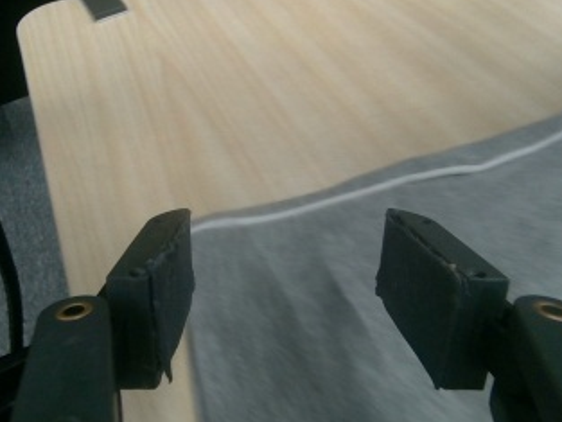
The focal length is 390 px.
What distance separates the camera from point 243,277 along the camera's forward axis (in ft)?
0.45

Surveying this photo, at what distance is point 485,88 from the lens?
192 mm

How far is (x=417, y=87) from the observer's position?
19.3cm

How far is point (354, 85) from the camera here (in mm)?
194

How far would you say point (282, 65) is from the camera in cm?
20.2

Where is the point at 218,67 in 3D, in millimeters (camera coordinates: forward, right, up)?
(202, -33, 75)

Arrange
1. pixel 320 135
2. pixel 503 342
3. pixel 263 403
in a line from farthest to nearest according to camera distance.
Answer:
pixel 320 135, pixel 263 403, pixel 503 342

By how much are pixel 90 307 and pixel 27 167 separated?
1.04m

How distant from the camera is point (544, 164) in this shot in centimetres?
16.6

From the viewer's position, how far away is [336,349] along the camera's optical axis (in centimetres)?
12.3

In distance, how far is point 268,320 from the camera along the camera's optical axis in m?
0.13

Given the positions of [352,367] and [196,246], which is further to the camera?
[196,246]

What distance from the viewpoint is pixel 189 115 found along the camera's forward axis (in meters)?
0.18

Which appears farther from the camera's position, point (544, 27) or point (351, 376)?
point (544, 27)

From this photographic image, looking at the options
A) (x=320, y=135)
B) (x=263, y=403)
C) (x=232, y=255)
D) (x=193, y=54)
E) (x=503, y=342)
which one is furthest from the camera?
(x=193, y=54)

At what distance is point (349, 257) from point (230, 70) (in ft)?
0.39

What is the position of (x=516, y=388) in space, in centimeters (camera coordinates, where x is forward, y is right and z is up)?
(6.6, 3.8, -2.9)

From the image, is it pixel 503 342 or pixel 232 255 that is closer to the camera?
pixel 503 342

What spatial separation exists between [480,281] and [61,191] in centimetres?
15.4

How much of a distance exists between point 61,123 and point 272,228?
0.384 ft

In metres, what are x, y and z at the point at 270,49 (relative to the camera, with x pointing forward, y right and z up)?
(0.210, -0.006, 0.087)

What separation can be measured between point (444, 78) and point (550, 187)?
7.1 centimetres

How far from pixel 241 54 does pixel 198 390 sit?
0.17 m
